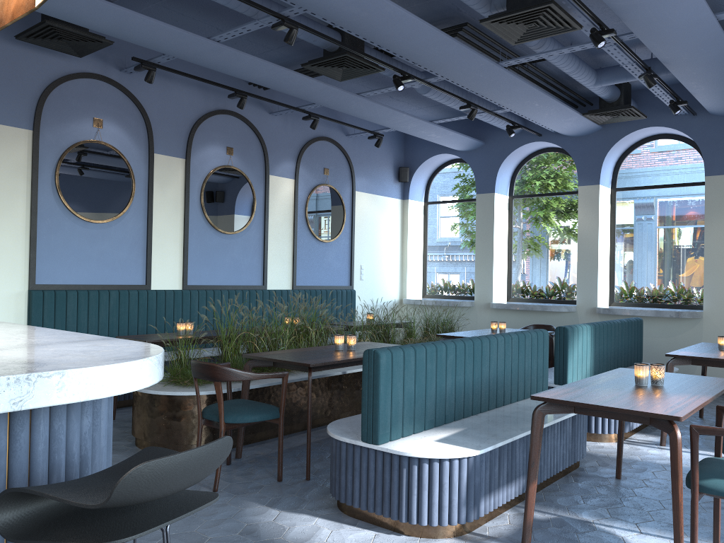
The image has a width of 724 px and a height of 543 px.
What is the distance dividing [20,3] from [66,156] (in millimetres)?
4483

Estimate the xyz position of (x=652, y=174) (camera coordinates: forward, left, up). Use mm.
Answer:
(8664, -4010, 1343)

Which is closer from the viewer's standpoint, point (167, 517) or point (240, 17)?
point (167, 517)

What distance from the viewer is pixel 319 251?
912 cm

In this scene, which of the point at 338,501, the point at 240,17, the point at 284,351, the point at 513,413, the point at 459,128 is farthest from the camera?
the point at 459,128

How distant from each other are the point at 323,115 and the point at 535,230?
3.69 metres

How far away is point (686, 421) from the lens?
6.08 meters

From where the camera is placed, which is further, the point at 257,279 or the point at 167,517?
the point at 257,279

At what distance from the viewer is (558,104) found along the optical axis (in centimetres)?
748

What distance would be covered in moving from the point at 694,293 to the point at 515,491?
19.4 feet

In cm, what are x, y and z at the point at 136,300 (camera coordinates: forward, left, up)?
(679, 244, -31)

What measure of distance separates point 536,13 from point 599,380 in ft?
9.53

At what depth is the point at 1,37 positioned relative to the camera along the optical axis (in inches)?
228

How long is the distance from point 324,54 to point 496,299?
495 centimetres

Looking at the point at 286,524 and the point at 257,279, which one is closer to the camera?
the point at 286,524

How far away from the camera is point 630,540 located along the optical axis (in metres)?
3.24

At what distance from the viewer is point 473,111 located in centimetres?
754

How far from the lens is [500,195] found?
9766 millimetres

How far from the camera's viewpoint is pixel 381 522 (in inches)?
132

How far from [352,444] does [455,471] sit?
589 millimetres

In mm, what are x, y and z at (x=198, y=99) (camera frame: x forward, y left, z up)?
(7477, 1952, 2053)

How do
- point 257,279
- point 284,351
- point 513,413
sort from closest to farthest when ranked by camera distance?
point 513,413, point 284,351, point 257,279

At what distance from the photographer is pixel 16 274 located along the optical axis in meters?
5.92
